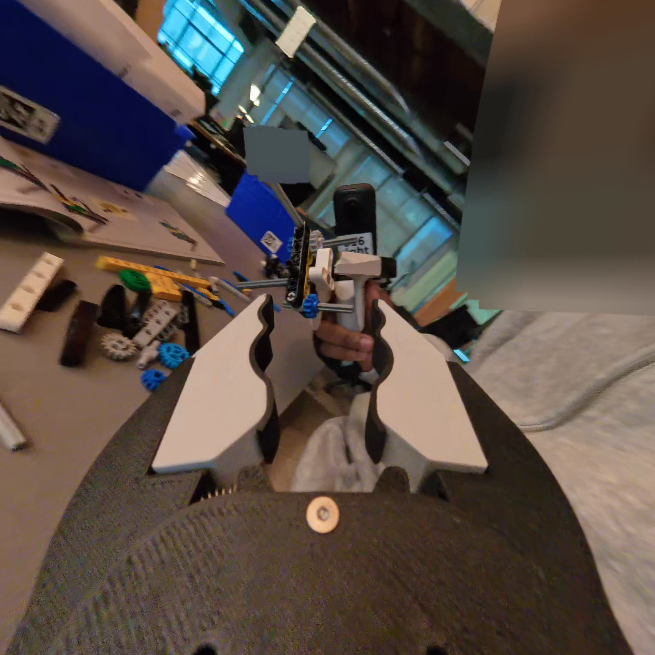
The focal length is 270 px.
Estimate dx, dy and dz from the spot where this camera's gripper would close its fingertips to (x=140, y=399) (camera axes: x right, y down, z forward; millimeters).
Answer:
(-105, 55, 2)

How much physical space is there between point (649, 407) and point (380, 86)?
561.6 cm

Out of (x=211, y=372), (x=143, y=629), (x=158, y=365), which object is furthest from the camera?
(x=158, y=365)

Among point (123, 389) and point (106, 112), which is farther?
point (106, 112)

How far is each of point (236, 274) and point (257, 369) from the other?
33.2cm

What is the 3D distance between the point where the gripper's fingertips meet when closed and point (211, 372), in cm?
8.1

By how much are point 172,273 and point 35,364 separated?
147mm

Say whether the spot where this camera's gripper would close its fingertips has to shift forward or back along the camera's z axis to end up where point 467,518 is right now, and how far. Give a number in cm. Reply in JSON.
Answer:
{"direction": "back", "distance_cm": 10.3}

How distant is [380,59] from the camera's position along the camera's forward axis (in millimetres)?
4164

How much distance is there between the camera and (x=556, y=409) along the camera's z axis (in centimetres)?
17.0

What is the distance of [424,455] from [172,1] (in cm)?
819.6

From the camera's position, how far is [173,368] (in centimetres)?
18.4

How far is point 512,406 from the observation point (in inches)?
7.87

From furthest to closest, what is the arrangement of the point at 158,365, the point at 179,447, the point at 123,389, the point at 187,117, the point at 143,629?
the point at 187,117 > the point at 158,365 > the point at 123,389 > the point at 179,447 > the point at 143,629

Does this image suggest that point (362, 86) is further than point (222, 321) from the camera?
Yes

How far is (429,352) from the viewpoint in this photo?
0.096 meters

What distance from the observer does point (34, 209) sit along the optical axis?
0.172m

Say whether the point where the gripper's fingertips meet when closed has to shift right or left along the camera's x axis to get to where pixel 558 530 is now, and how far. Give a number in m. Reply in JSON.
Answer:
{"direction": "right", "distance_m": 0.044}

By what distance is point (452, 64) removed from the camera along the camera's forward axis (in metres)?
3.278

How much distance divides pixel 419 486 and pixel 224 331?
0.082 m

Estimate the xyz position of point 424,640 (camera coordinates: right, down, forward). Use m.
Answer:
(0.013, 0.043, 0.038)

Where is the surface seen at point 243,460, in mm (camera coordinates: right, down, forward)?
(-20, 32, 66)

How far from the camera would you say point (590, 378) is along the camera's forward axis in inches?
6.56

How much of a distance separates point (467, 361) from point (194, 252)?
0.354m

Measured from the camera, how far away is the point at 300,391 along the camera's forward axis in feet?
0.938

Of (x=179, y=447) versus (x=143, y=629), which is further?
(x=179, y=447)

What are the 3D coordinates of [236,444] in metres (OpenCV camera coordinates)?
(-0.022, 0.028, 0.066)
